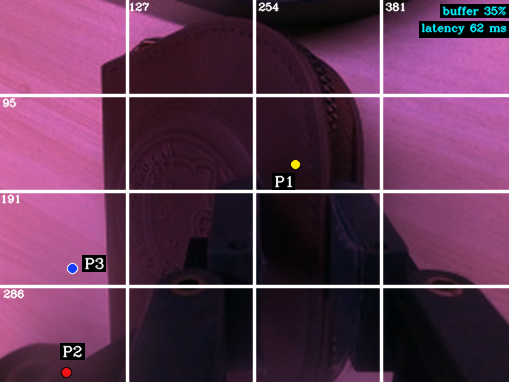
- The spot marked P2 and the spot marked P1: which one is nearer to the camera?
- the spot marked P2
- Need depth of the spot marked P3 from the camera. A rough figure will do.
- about 180 millimetres
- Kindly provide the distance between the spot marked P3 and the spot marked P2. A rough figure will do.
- about 133 millimetres
